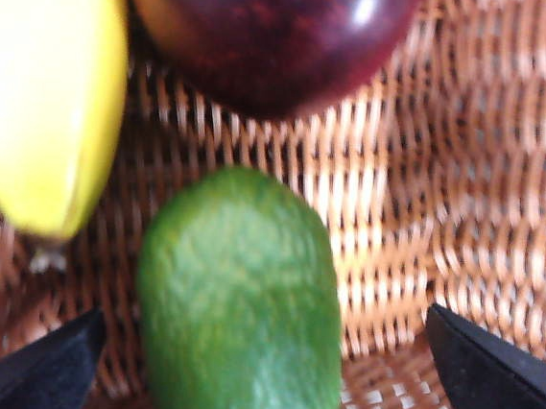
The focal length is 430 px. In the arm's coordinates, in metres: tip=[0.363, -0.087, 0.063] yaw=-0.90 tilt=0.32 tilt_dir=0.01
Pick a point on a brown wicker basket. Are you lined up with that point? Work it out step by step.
Brown wicker basket: at (404, 224)
Going straight down, the gripper lands at: (270, 317)
Error right in the picture ~ 0.057 m
Error up in the picture ~ 0.021 m
Picture right, in the arm's axes = (cos(yaw), sin(yaw)) = (cos(-0.90), sin(-0.90)) = (0.622, -0.783)
Picture up, in the arm's axes = (-sin(yaw), cos(yaw)) = (0.783, 0.622)
Move = error right * picture right + error up * picture up = 0.057 * (0.622, -0.783) + 0.021 * (0.783, 0.622) = (0.052, -0.032) m
Target = tip + move = (0.363, -0.087) + (0.052, -0.032) = (0.415, -0.119) m
Distance to move = sqrt(0.052**2 + (-0.032)**2) = 0.061 m
Lined up (within 0.02 m)? 0.061 >= 0.02, so no
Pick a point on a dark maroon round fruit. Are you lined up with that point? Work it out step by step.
Dark maroon round fruit: at (274, 36)
Going straight down, the gripper lands at: (270, 317)
Error right in the picture ~ -0.004 m
Error up in the picture ~ 0.069 m
Picture right, in the arm's axes = (cos(yaw), sin(yaw)) = (cos(-0.90), sin(-0.90)) = (0.622, -0.783)
Picture up, in the arm's axes = (-sin(yaw), cos(yaw)) = (0.783, 0.622)
Move = error right * picture right + error up * picture up = -0.004 * (0.622, -0.783) + 0.069 * (0.783, 0.622) = (0.052, 0.046) m
Target = tip + move = (0.363, -0.087) + (0.052, 0.046) = (0.415, -0.041) m
Distance to move = sqrt(0.052**2 + 0.046**2) = 0.069 m
Lined up (within 0.02 m)? 0.069 >= 0.02, so no
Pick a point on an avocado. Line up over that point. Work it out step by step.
Avocado: at (239, 310)
Going straight down, the gripper lands at: (270, 317)
Error right in the picture ~ -0.012 m
Error up in the picture ~ 0.011 m
Picture right, in the arm's axes = (cos(yaw), sin(yaw)) = (cos(-0.90), sin(-0.90)) = (0.622, -0.783)
Picture up, in the arm's axes = (-sin(yaw), cos(yaw)) = (0.783, 0.622)
Move = error right * picture right + error up * picture up = -0.012 * (0.622, -0.783) + 0.011 * (0.783, 0.622) = (0.001, 0.016) m
Target = tip + move = (0.363, -0.087) + (0.001, 0.016) = (0.364, -0.071) m
Distance to move = sqrt(0.001**2 + 0.016**2) = 0.016 m
Lined up before the move (within 0.02 m)? 0.016 < 0.02, so yes
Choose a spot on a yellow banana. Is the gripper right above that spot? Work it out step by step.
Yellow banana: at (40, 98)
Going straight down, the gripper lands at: (270, 317)
Error right in the picture ~ -0.054 m
Error up in the picture ~ 0.059 m
Picture right, in the arm's axes = (cos(yaw), sin(yaw)) = (cos(-0.90), sin(-0.90)) = (0.622, -0.783)
Picture up, in the arm's axes = (-sin(yaw), cos(yaw)) = (0.783, 0.622)
Move = error right * picture right + error up * picture up = -0.054 * (0.622, -0.783) + 0.059 * (0.783, 0.622) = (0.013, 0.079) m
Target = tip + move = (0.363, -0.087) + (0.013, 0.079) = (0.376, -0.008) m
Distance to move = sqrt(0.013**2 + 0.079**2) = 0.080 m
Lined up (within 0.02 m)? 0.080 >= 0.02, so no
